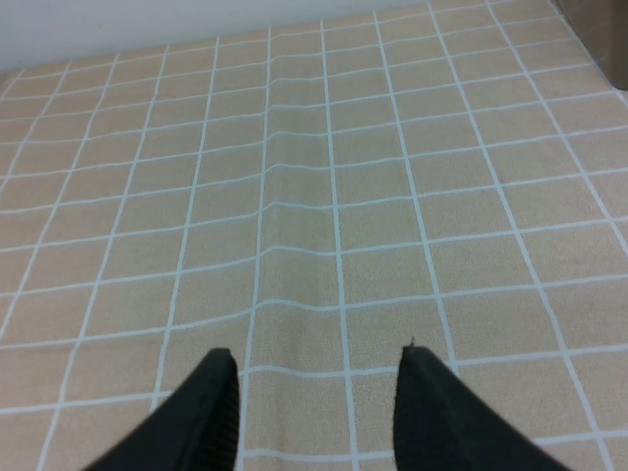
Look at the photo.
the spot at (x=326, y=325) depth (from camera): 293 mm
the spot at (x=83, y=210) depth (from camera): 391 mm
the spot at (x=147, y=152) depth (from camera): 431 mm
